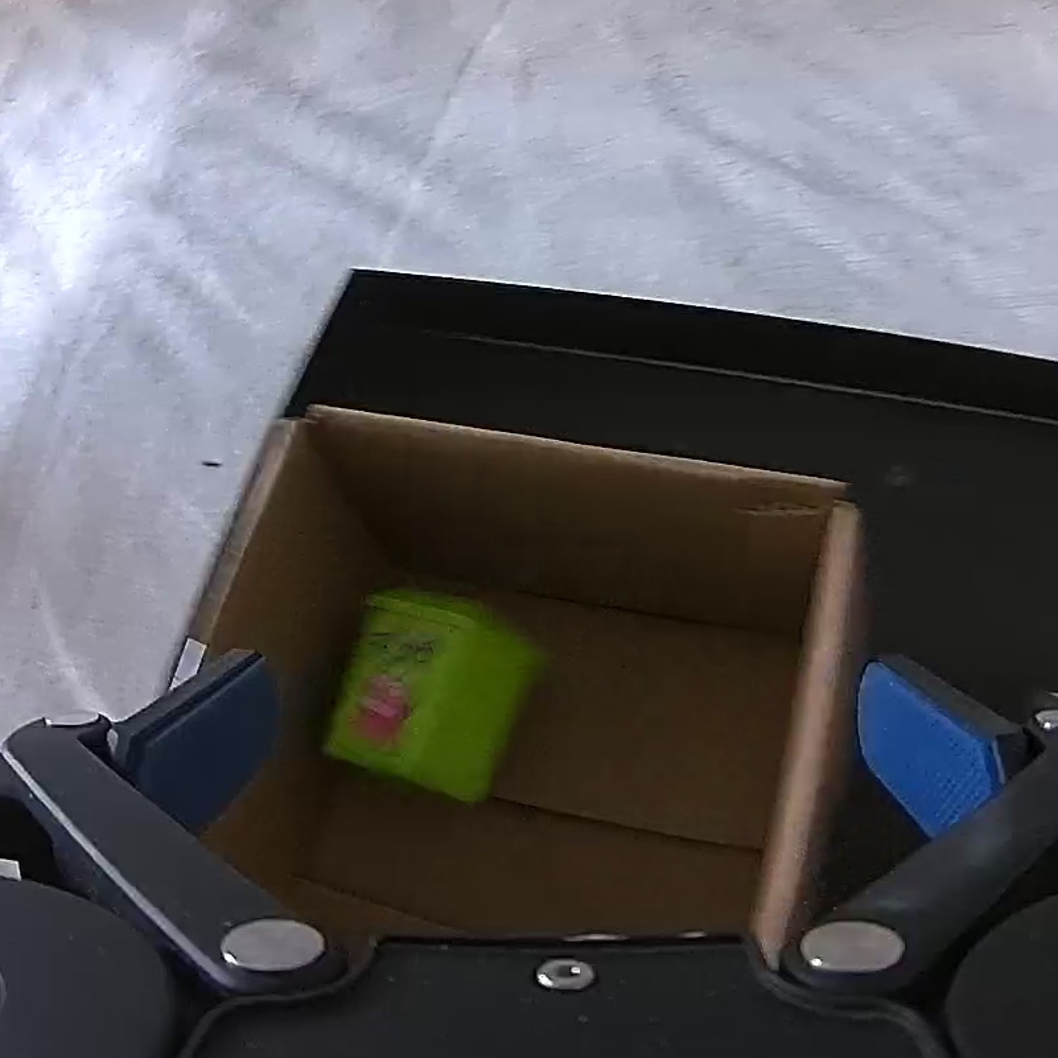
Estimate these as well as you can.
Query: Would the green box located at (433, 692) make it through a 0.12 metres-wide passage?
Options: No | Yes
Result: Yes
